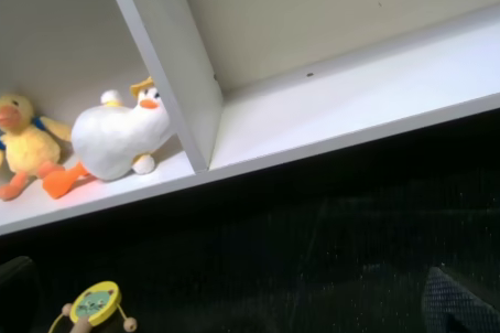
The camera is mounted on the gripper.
Query: Which side of the white plush duck at (118,135), right or left from the camera's view, is farther from the yellow plush duck at (30,148) for a hand to reach in?
(A) left
(B) right
Result: (B)
Query: If this photo were mirrored horizontally, which would appear on the left, the yellow plush duck at (30,148) or the white plush duck at (118,135)?
(A) the white plush duck
(B) the yellow plush duck
Result: (A)
